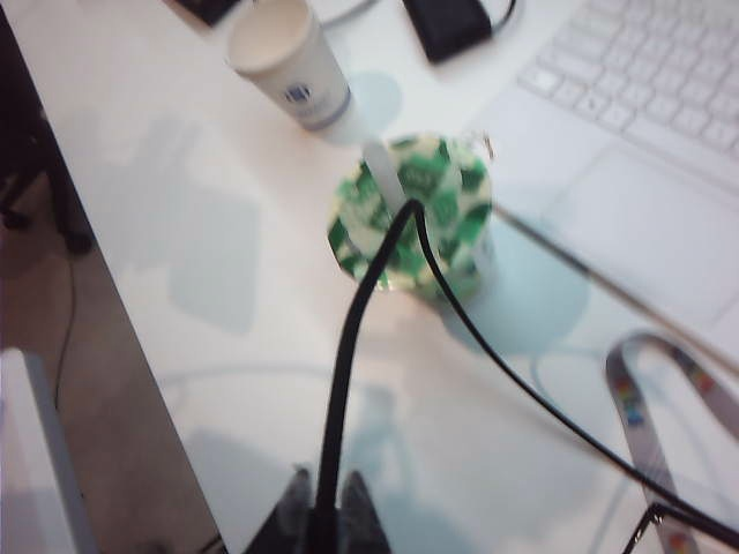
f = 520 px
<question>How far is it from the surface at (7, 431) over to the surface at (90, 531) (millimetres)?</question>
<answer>The distance is about 130 millimetres.</answer>
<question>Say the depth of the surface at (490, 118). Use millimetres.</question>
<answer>Depth: 379 millimetres.</answer>
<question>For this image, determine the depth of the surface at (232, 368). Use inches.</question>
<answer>The camera is 15.5 inches from the surface at (232, 368).</answer>
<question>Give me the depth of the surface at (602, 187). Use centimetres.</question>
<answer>The camera is 32.6 centimetres from the surface at (602, 187).</answer>
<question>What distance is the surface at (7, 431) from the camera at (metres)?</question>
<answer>Roughly 0.469 metres from the viewpoint.</answer>
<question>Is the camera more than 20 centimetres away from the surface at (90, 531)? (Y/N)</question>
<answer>Y.</answer>
